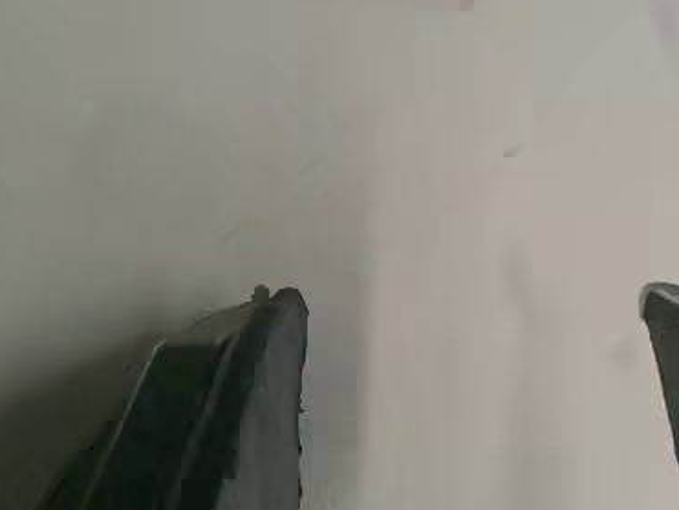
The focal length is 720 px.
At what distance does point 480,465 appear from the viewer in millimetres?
133

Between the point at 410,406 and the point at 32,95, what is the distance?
0.074 m

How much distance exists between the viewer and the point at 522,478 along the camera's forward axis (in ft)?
0.460

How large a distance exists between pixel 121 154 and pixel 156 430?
0.162ft

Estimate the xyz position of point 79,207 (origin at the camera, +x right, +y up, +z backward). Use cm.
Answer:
(-3.2, 0.6, -9.4)

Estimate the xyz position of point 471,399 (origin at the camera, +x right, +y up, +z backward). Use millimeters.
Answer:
(26, -28, -137)

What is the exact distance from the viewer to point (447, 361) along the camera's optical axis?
0.447 feet

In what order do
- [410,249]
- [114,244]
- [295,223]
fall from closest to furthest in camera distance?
[114,244] → [295,223] → [410,249]

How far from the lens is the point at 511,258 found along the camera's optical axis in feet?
0.532

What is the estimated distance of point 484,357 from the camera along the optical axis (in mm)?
145

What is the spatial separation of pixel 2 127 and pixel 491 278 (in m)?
0.100

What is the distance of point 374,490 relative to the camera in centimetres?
11.0

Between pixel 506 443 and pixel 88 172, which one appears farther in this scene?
pixel 506 443

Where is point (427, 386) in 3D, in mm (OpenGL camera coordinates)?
(16, -24, -129)

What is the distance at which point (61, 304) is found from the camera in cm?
8.6

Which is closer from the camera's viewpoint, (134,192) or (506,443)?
(134,192)

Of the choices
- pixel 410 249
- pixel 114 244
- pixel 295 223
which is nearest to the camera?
pixel 114 244

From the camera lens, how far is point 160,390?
0.224 feet

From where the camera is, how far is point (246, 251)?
11.0 cm

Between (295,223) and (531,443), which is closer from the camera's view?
(295,223)

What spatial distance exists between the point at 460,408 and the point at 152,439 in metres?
0.083

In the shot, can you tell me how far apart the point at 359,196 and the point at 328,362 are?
0.035m

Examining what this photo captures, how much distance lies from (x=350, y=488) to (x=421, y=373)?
0.030 meters
